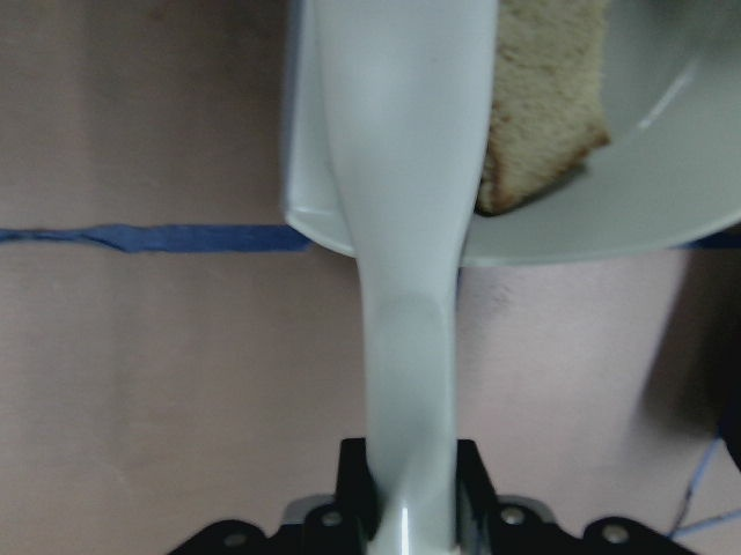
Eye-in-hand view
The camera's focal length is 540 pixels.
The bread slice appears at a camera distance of 181 mm.
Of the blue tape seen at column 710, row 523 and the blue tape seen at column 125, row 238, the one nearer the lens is the blue tape seen at column 125, row 238.
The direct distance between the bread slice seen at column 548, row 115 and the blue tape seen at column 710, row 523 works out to 397 mm.
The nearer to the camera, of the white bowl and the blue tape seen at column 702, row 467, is the white bowl.
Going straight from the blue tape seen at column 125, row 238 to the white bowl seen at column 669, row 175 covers 185 mm.
